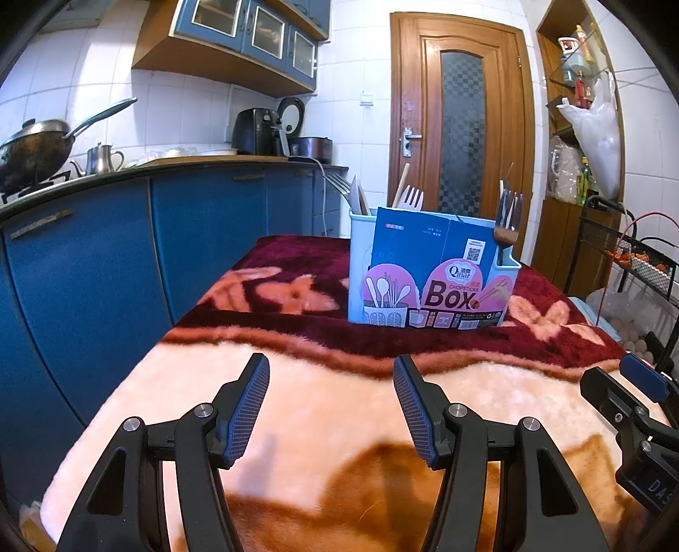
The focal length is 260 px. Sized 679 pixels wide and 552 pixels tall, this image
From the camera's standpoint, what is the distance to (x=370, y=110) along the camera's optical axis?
129.1 centimetres

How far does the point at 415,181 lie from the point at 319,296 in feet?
4.284

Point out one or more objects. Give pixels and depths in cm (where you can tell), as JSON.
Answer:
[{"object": "wok", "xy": [38, 149]}, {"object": "wooden door", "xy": [461, 132], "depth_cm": 114.6}, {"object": "pale blue utensil holder", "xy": [429, 272], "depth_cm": 22.6}]

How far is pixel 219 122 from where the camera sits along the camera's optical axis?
3.586 feet

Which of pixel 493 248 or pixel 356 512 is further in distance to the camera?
pixel 493 248

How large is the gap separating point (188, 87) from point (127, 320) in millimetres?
1120

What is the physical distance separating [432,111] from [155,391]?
162.2 cm

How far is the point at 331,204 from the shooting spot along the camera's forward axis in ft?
4.770

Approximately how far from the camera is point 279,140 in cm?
105.7

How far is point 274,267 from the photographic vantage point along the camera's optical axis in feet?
1.293

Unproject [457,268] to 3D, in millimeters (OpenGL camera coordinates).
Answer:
(113, 20, -222)

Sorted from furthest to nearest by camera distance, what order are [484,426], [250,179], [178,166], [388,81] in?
[388,81] → [250,179] → [178,166] → [484,426]

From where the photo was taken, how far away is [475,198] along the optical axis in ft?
4.166

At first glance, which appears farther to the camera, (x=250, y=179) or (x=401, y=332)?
(x=250, y=179)

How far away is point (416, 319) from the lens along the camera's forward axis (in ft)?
0.817

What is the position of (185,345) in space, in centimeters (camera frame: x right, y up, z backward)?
(-13.9, -5.1, -21.5)

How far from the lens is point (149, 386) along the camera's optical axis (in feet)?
0.532

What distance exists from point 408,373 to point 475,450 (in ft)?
0.147
